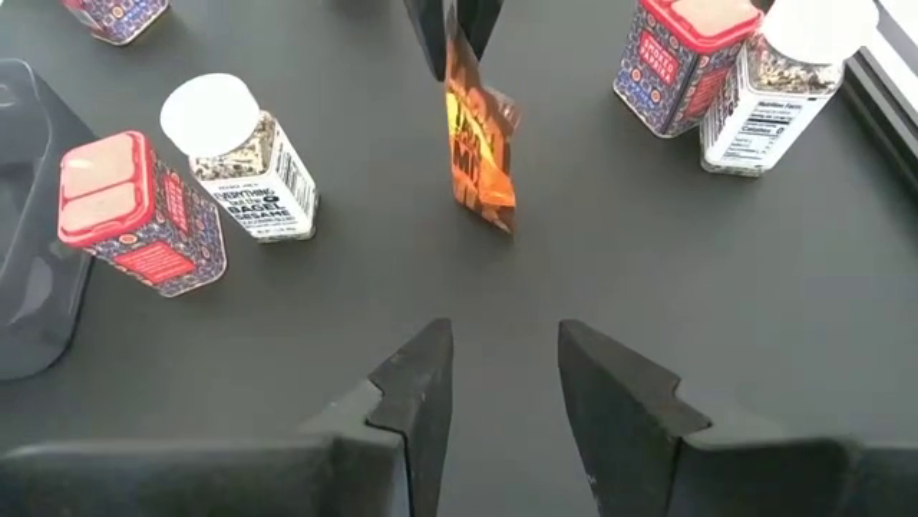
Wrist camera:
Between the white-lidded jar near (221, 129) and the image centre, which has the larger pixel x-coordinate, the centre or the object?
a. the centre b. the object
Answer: a. the centre
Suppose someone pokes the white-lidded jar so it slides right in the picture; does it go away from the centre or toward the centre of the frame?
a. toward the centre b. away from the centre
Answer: a. toward the centre
